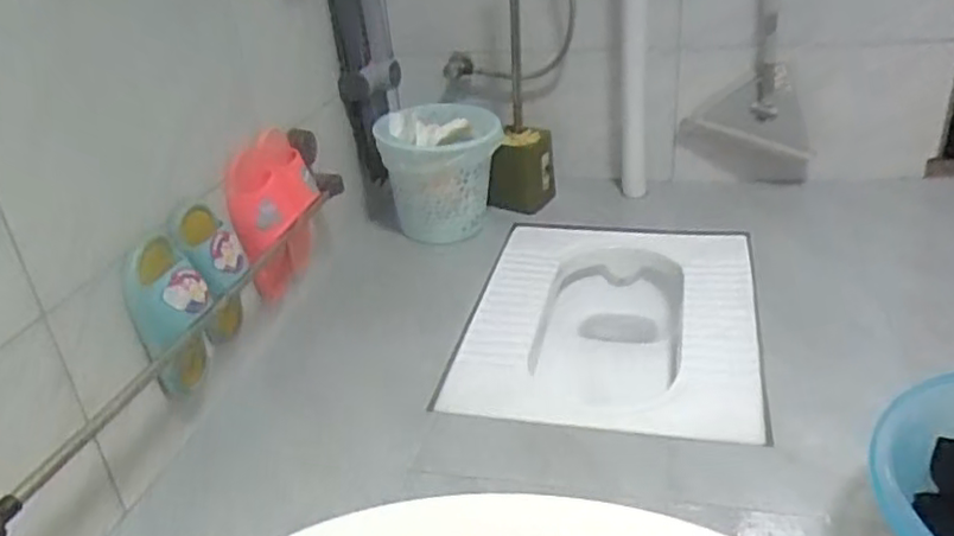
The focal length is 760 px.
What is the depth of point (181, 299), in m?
0.90
